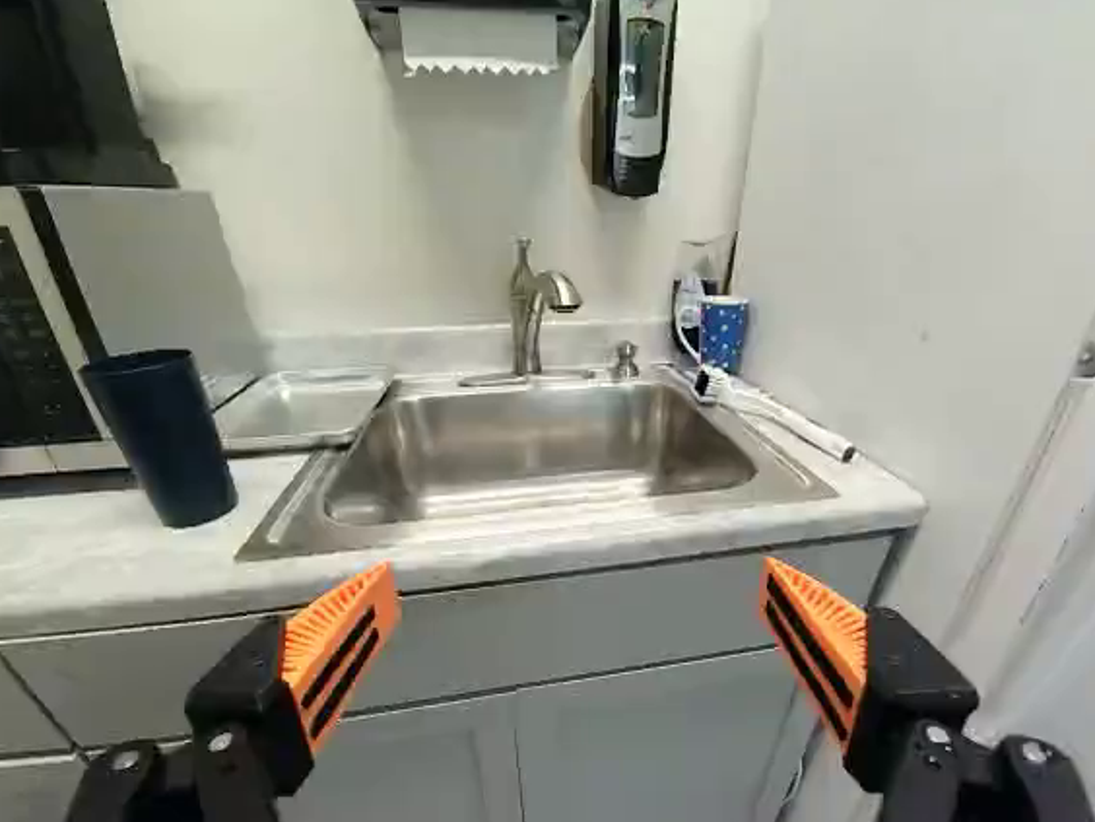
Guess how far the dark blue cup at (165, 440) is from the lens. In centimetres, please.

40.1 cm

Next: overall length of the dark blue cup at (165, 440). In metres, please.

0.174 m

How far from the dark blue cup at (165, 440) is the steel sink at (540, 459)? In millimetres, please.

525 mm

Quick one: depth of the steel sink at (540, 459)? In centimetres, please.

83.1 cm

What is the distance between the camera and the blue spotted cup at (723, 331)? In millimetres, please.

777 mm

